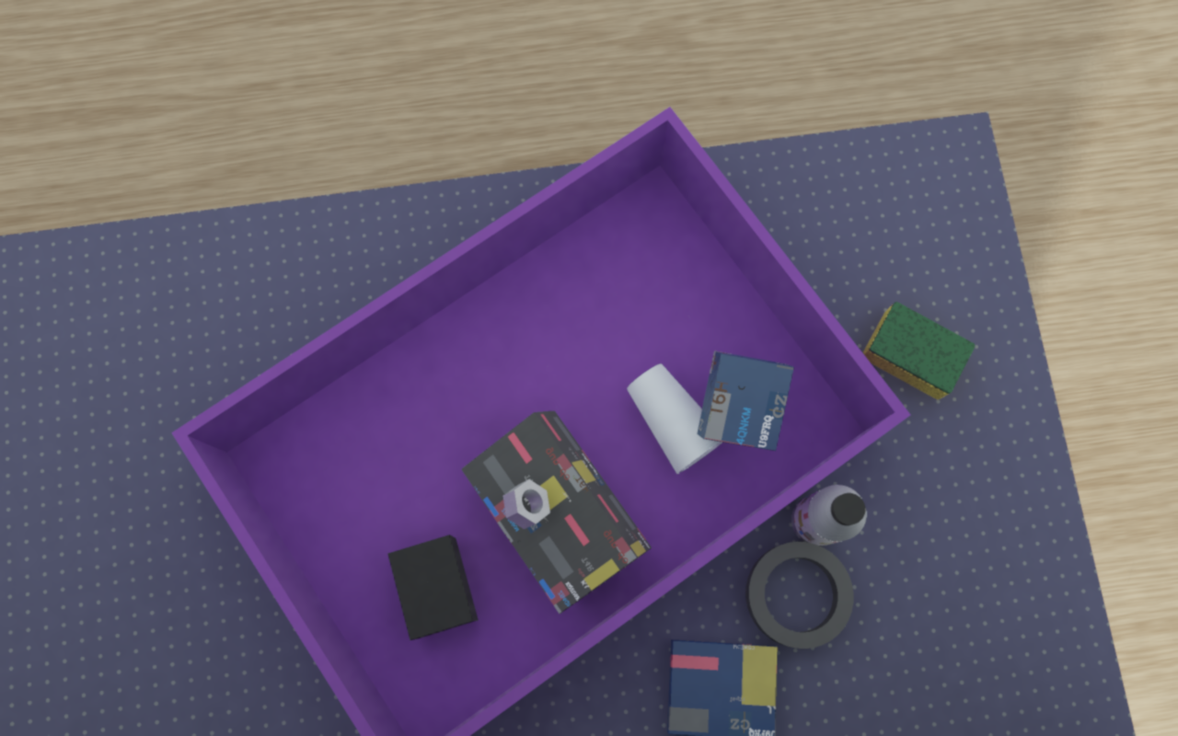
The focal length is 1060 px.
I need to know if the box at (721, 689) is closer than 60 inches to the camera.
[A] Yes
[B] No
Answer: [A] Yes
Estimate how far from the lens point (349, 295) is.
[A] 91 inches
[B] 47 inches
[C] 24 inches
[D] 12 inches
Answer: [B] 47 inches
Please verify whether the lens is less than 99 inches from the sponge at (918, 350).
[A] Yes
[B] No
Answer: [A] Yes
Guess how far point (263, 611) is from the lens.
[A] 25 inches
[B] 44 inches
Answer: [B] 44 inches
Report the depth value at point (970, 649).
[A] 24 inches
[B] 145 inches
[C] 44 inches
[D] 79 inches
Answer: [C] 44 inches
